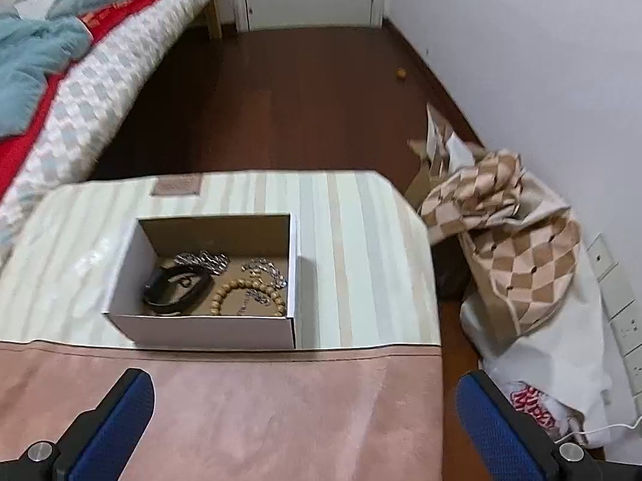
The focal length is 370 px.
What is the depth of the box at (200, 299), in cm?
38.9
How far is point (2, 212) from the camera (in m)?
0.45
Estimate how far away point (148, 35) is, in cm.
93.1
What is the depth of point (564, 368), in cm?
57.2
